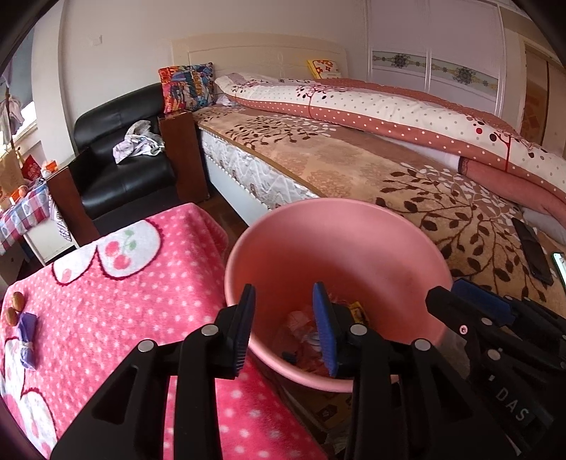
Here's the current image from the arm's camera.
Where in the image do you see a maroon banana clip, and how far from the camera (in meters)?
Maroon banana clip not found
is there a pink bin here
Yes
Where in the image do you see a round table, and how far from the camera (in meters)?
No round table in this image
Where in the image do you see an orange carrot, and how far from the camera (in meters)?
Not in view
